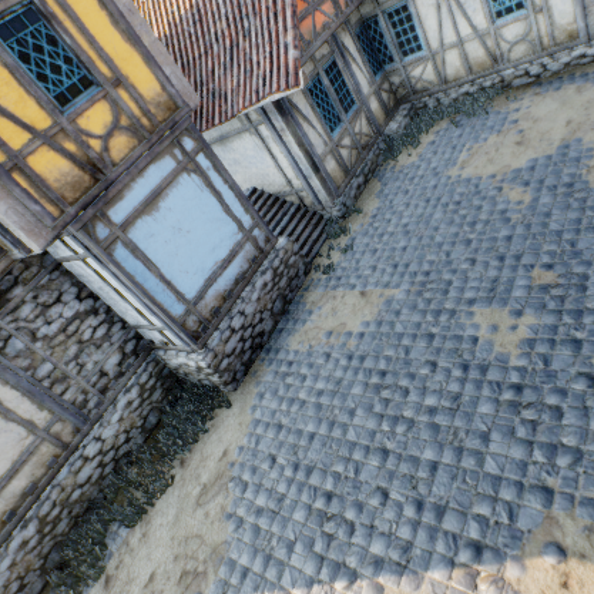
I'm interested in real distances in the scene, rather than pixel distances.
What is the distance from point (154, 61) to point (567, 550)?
894 cm

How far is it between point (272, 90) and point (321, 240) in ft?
11.3

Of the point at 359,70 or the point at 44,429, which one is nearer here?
the point at 44,429

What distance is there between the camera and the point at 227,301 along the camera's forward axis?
8891mm

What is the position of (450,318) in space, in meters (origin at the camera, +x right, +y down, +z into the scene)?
(2.42, 0.34, 7.04)

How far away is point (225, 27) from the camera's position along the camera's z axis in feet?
31.7

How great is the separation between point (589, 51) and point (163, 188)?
9691 millimetres

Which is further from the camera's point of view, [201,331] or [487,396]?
[201,331]

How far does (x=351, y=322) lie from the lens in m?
8.26

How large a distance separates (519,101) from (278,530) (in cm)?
1049

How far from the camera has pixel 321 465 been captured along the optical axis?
21.1ft

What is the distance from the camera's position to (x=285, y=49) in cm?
854

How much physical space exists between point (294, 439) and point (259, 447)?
65 centimetres

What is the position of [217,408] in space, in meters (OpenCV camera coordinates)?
(-1.47, 2.07, 8.48)

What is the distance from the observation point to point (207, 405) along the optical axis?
8.66 m

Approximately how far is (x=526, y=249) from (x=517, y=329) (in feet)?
5.46

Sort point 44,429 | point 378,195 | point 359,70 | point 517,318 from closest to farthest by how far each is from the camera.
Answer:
point 517,318
point 44,429
point 378,195
point 359,70

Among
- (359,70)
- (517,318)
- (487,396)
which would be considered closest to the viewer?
(487,396)

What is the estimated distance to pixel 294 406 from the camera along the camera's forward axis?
7.54 m

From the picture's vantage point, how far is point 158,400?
9277mm

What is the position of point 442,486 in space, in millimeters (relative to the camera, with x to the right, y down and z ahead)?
(1727, 2247, 5268)

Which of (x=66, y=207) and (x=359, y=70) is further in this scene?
(x=359, y=70)

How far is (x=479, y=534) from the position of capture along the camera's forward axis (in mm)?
4696
